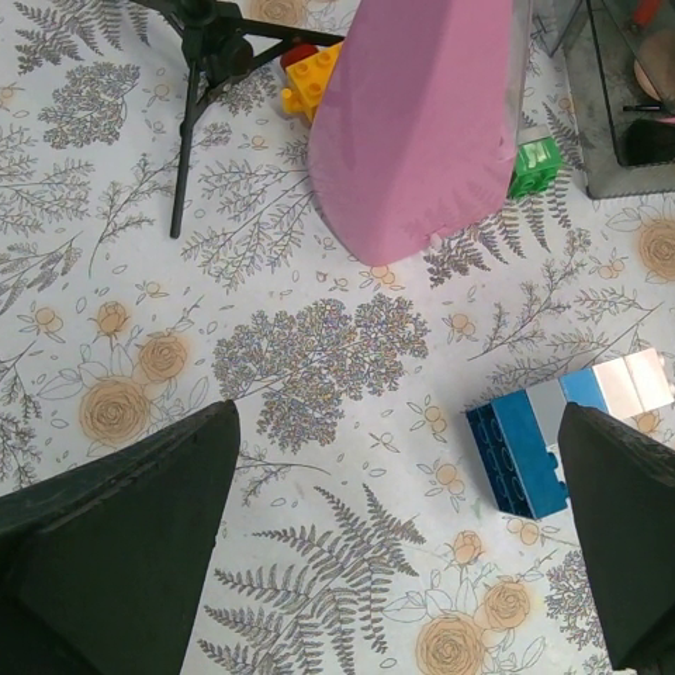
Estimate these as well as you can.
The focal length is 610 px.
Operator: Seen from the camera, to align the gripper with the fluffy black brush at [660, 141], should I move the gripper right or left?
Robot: right
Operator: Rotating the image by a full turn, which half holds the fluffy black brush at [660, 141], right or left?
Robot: right
